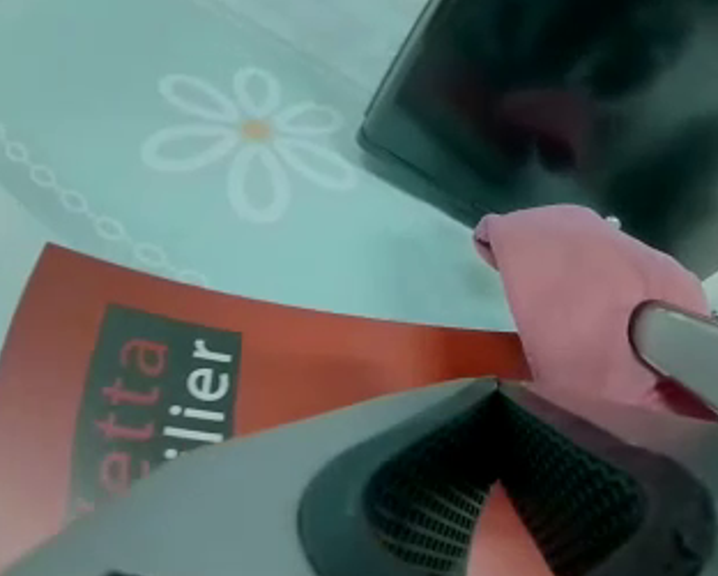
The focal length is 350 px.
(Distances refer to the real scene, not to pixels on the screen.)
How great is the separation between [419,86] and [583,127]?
112mm

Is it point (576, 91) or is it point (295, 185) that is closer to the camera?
point (576, 91)

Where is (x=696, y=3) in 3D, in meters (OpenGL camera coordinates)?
(0.173, 0.153, -0.085)

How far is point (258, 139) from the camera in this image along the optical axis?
0.799ft

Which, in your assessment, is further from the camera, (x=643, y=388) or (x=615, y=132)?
(x=615, y=132)

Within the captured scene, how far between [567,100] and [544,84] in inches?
0.75

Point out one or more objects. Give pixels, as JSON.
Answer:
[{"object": "red book", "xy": [65, 397]}]

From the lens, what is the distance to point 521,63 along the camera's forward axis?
15.7 cm

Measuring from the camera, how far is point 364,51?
14.25 inches

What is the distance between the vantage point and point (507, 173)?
220 mm

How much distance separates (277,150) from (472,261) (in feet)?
0.550

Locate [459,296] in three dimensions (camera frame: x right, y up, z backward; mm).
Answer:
(69, -7, -243)

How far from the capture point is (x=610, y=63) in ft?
0.441

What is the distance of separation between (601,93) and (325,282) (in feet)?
0.674

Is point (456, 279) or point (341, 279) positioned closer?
point (341, 279)

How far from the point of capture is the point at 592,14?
0.389 ft

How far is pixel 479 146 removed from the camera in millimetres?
210

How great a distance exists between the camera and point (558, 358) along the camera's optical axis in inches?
5.51
